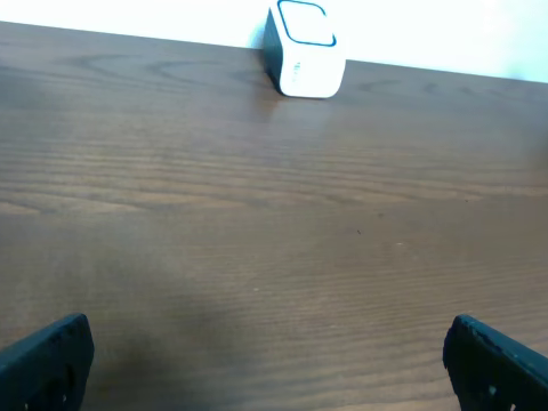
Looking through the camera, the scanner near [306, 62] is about 462 millimeters away.
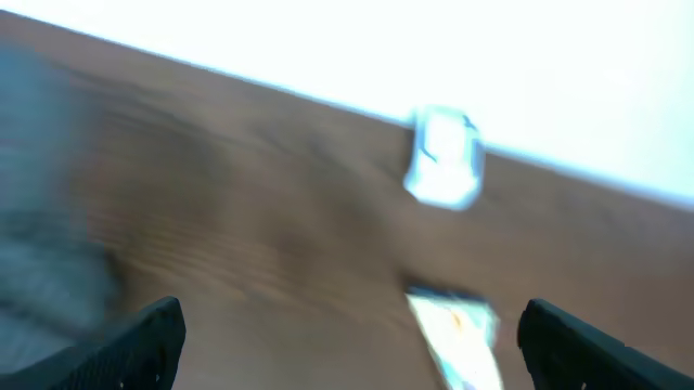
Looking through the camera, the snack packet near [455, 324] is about 424 millimeters away.
